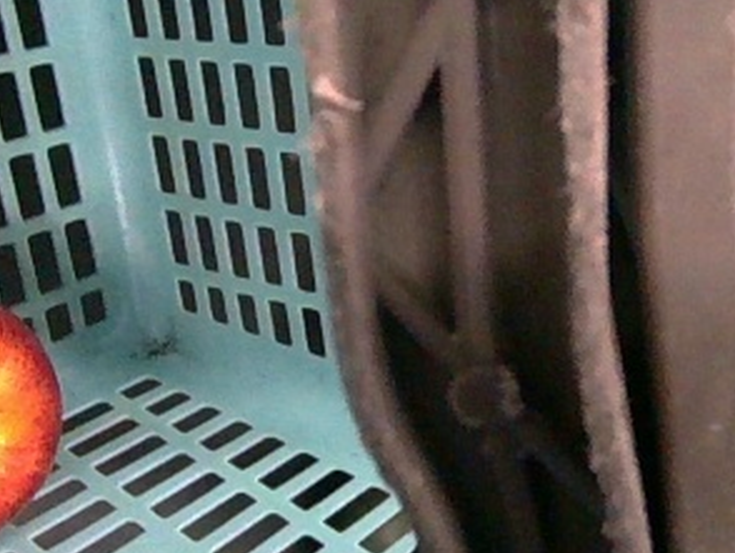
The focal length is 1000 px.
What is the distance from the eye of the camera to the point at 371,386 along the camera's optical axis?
76 mm

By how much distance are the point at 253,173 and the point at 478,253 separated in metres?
0.258

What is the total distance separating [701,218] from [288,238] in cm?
26.3

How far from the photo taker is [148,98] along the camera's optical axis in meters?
0.346

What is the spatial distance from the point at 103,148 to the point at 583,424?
1.018 ft

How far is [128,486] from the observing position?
1.064 ft

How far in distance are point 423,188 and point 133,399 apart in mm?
299

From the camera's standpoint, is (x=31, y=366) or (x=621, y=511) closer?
(x=621, y=511)

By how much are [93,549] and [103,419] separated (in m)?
0.058

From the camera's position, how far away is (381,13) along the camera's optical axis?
7.4 cm

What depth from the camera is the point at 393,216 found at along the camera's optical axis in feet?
0.251

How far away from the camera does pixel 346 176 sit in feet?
0.245

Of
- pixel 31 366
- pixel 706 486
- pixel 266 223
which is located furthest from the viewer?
pixel 266 223

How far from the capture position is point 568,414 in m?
0.074

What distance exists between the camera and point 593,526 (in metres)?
0.073

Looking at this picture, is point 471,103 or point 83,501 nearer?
point 471,103

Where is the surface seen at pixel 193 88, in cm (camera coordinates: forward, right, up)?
(33.2, -5.5, 6.0)

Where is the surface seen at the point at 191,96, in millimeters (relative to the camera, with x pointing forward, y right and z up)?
(334, -56, 58)

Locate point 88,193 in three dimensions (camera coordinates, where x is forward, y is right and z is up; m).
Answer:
(0.362, -0.095, 0.029)

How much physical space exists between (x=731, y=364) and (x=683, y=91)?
0.020 m

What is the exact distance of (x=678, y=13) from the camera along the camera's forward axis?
0.223 feet

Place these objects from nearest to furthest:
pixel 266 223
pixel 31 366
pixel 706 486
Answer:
pixel 706 486, pixel 31 366, pixel 266 223
